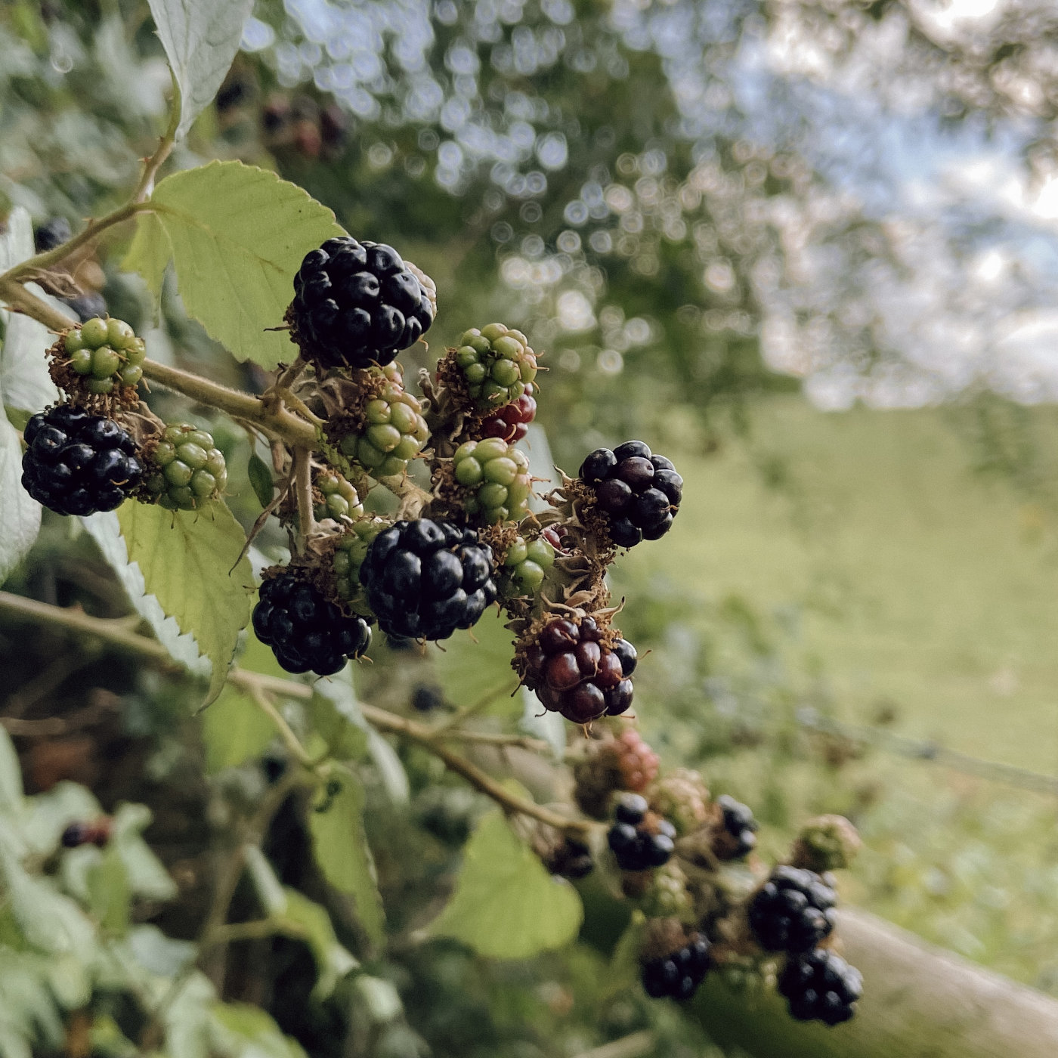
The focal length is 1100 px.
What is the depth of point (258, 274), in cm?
16.5
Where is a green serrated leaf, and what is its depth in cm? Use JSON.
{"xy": [239, 251], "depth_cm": 16.5}
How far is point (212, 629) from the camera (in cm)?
17.0
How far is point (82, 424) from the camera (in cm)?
14.6
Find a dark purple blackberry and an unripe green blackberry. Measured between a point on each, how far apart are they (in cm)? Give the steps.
Dark purple blackberry: at (357, 304), depth ≈ 13.9 cm
Unripe green blackberry: at (388, 428), depth ≈ 14.2 cm
Gap across the image ≈ 1.6 cm
Depth gap = 14.2 − 13.9 = 0.3 cm
Total distance = √(gap across the image² + depth gap²) = √(1.6² + 0.3²) = 1.6 cm
